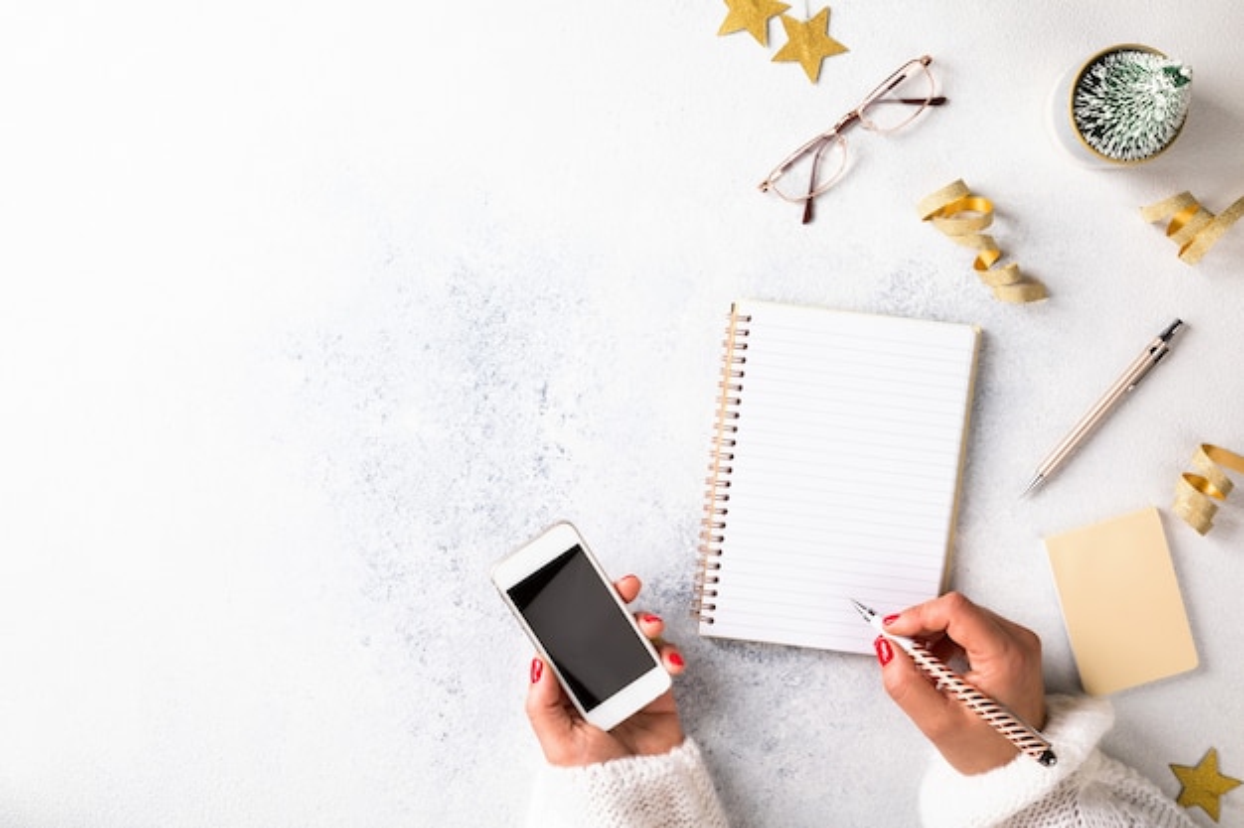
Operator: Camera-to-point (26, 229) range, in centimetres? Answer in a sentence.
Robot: It's 88.3 cm away.
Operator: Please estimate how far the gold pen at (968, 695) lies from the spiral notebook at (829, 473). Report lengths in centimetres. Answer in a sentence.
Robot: I'd say 16.0 cm.
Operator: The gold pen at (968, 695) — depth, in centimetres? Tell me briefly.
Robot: Around 79.5 cm.
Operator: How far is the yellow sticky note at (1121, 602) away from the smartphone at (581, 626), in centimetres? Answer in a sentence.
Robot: I'd say 34.1 cm.
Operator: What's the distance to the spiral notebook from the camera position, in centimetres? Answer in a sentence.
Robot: It's roughly 86.6 cm from the lens.
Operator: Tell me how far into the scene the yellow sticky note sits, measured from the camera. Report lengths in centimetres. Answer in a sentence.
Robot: I'd estimate 86.8 cm.
